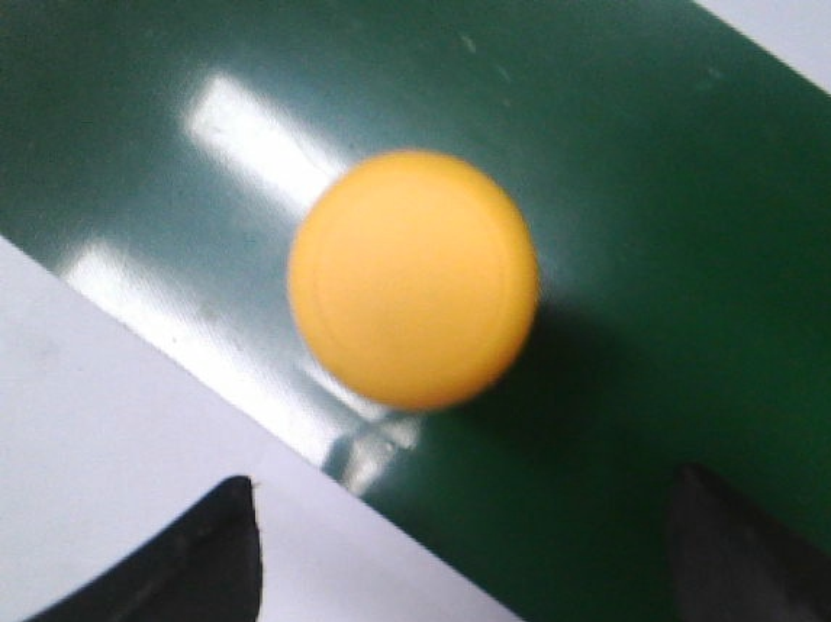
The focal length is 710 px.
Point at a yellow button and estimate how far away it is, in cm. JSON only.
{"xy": [414, 279], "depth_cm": 9.6}
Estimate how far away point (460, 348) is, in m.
0.10
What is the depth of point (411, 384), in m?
0.10
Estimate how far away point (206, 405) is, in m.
0.26
